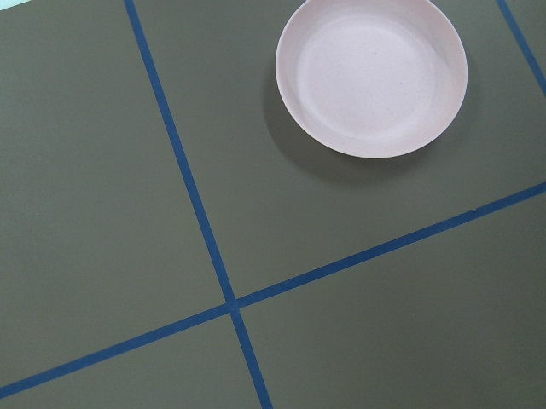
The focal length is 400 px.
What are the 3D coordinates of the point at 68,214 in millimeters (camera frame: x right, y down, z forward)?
(-214, 9, 414)

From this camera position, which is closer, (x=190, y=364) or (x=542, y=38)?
(x=190, y=364)

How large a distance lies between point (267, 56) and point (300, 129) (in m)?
0.093

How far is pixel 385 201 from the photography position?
418mm

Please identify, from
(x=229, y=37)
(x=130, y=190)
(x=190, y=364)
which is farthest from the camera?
(x=229, y=37)

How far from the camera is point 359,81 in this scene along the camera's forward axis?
1.430ft

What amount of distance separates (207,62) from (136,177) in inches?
5.90

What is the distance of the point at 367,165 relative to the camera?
16.68 inches

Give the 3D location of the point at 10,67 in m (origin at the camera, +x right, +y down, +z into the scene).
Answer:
(-0.293, -0.155, 0.439)

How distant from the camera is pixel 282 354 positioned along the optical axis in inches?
15.47

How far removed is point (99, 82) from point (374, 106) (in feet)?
0.998

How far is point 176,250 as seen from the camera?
40.8 centimetres

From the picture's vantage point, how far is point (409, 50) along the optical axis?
441mm

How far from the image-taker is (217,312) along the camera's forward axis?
15.71 inches

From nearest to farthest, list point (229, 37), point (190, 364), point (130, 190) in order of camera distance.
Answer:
point (190, 364), point (130, 190), point (229, 37)

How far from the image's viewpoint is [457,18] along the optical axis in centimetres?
45.2

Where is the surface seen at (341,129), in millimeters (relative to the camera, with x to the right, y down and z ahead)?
(74, -83, 427)

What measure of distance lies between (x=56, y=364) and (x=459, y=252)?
42.1 centimetres

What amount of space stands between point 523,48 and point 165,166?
422 millimetres

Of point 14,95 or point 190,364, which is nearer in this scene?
point 190,364

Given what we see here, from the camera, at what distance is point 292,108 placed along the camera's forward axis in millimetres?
414

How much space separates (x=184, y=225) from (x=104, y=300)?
10.9 cm

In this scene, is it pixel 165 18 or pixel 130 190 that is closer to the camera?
pixel 130 190
